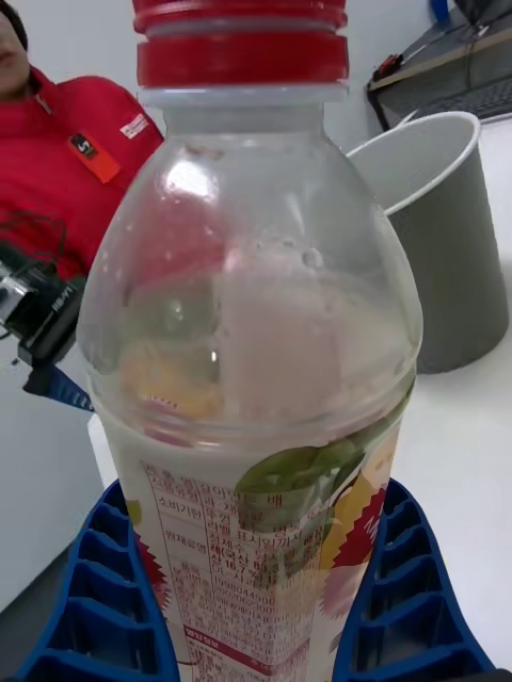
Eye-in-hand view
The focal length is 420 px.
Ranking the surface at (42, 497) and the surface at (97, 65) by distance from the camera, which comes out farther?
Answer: surface at (42, 497)
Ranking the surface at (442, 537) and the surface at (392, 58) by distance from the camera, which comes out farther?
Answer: surface at (392, 58)
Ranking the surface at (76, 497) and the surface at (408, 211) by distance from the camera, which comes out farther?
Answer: surface at (76, 497)
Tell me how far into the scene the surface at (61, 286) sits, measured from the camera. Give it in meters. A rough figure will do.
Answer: 0.5
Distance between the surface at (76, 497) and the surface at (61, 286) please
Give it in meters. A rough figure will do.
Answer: 1.6
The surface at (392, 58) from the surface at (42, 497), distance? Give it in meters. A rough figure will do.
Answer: 2.4
